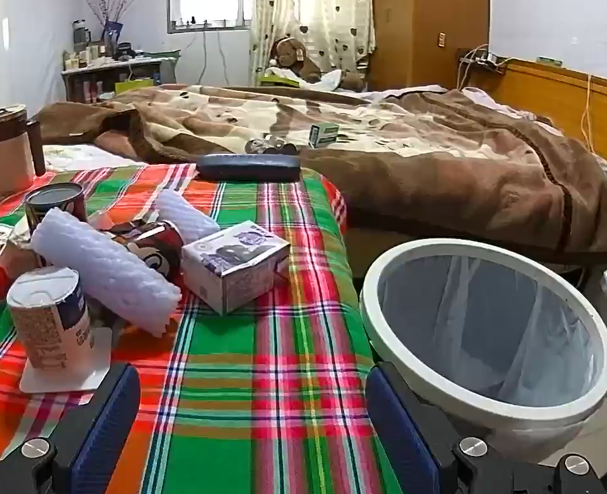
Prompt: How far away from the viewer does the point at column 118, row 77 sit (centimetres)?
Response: 230.2 cm

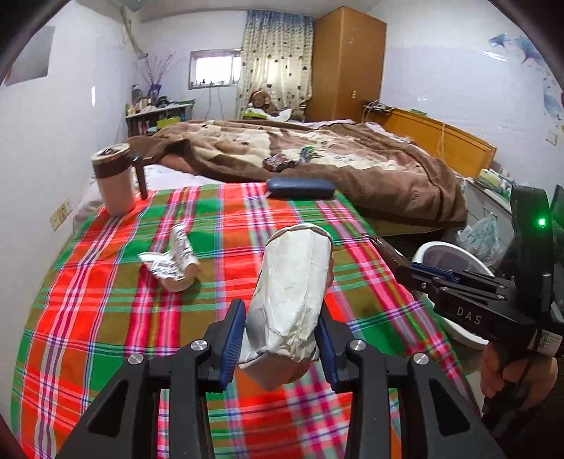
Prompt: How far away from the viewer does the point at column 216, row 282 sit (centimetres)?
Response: 25.1 cm

